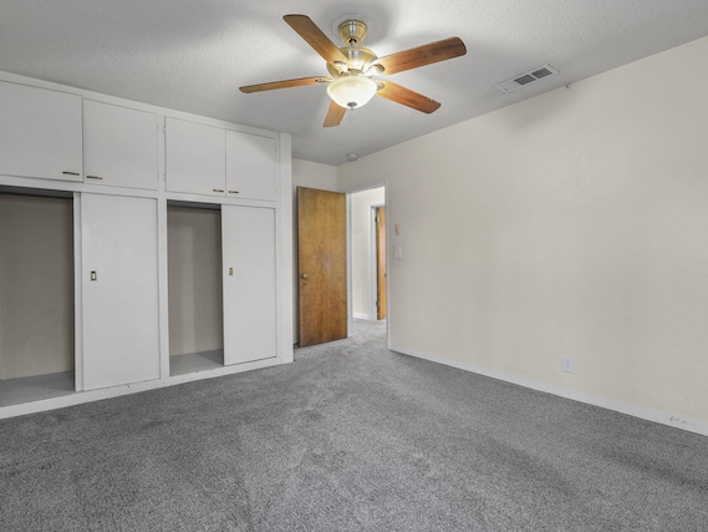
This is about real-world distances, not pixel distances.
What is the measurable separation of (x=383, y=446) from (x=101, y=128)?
3206 millimetres

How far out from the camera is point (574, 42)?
7.86 feet

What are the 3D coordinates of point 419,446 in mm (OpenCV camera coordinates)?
(387, 1068, 2208)

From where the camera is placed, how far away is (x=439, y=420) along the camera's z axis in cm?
257

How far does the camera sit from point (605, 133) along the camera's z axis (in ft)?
9.13

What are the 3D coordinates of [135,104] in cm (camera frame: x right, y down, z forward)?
(-187, -138, 311)

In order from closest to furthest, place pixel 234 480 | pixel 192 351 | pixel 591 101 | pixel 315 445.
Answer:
pixel 234 480 < pixel 315 445 < pixel 591 101 < pixel 192 351

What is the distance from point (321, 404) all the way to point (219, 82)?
259cm

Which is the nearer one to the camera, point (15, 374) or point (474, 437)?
point (474, 437)

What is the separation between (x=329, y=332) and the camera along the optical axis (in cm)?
499

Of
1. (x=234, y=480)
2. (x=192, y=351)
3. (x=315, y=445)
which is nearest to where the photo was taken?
(x=234, y=480)

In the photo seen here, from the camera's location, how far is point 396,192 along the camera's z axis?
14.5 feet

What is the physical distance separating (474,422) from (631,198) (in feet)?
6.30

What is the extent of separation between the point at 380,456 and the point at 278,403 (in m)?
1.08

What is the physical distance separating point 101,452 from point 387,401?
6.25ft

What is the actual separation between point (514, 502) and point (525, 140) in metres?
2.77

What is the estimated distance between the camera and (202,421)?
255 centimetres

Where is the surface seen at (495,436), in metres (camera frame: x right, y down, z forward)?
(0.88, 1.06, 2.34)

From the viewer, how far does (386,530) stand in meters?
1.52

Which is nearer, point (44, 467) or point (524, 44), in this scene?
point (44, 467)

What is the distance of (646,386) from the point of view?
2610 mm

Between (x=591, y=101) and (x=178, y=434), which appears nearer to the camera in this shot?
(x=178, y=434)

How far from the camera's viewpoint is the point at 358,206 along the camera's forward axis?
21.7 feet
